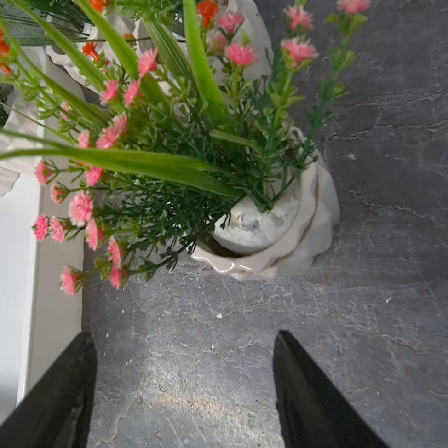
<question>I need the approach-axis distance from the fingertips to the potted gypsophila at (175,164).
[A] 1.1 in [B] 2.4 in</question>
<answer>A</answer>
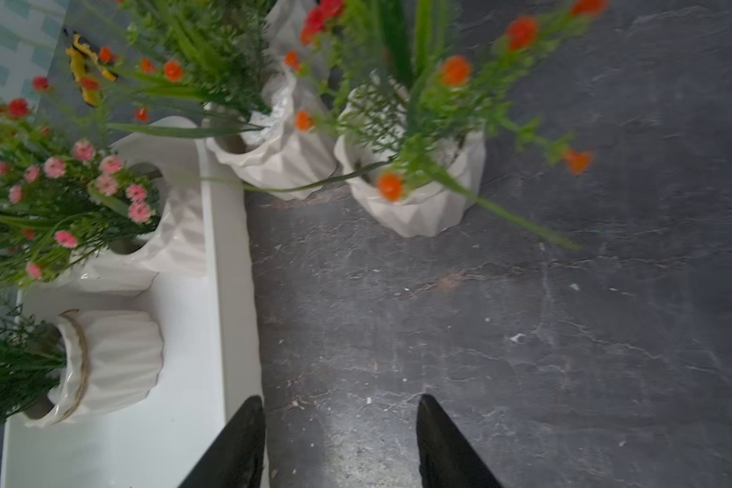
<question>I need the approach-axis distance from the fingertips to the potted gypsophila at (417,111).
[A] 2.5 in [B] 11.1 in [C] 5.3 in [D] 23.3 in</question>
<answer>A</answer>
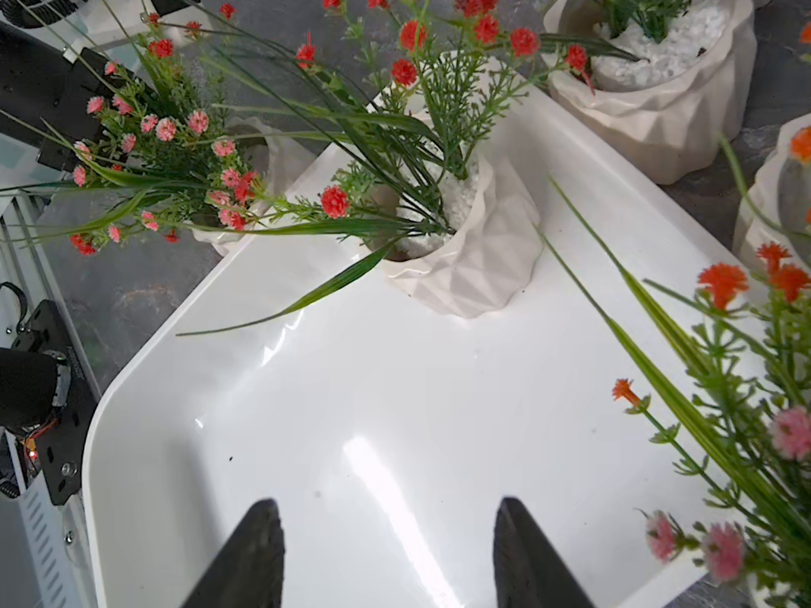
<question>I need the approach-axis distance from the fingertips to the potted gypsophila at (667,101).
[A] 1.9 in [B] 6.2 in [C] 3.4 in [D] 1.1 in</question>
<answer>B</answer>
